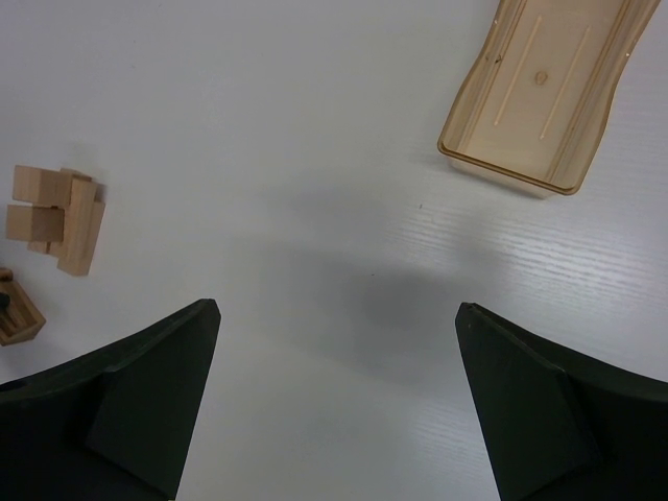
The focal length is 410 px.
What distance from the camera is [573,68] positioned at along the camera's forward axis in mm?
275

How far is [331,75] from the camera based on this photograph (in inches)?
12.74

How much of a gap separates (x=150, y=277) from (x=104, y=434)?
0.33 m

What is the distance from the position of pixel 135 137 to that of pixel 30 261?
180mm

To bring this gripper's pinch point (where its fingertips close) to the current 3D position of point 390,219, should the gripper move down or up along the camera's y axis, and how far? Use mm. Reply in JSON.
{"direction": "up", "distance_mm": 49}

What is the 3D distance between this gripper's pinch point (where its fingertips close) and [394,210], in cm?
17.7

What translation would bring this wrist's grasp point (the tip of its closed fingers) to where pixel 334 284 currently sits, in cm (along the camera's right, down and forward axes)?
(-0.3, 0.1, 17.7)

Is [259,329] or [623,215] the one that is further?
[259,329]

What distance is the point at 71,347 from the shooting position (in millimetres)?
408

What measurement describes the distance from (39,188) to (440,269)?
0.34 m

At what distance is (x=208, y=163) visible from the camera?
35.7 centimetres

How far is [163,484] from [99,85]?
1.336 feet

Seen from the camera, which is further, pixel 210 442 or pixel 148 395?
pixel 210 442

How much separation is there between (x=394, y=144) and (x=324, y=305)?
0.447 feet

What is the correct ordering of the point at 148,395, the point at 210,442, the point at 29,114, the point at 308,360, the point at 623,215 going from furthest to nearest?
1. the point at 29,114
2. the point at 210,442
3. the point at 308,360
4. the point at 623,215
5. the point at 148,395

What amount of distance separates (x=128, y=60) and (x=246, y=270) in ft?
0.76

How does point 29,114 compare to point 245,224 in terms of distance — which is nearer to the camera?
point 245,224

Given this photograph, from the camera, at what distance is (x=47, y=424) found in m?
0.06

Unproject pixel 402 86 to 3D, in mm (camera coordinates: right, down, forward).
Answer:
(46, -127, 308)

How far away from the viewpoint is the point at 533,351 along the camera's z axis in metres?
0.10

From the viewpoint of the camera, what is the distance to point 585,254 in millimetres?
275

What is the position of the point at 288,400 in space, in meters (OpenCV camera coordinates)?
(-0.044, 0.120, 0.340)

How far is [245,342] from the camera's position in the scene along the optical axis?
0.35 metres

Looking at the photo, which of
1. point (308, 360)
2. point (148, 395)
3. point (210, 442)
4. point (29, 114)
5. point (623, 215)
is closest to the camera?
point (148, 395)

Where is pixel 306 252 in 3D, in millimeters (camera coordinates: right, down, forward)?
(-28, -3, 333)

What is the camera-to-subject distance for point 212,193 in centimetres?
35.6

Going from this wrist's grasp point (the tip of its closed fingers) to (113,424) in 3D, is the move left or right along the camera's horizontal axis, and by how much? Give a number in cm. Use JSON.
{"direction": "left", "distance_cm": 4.3}
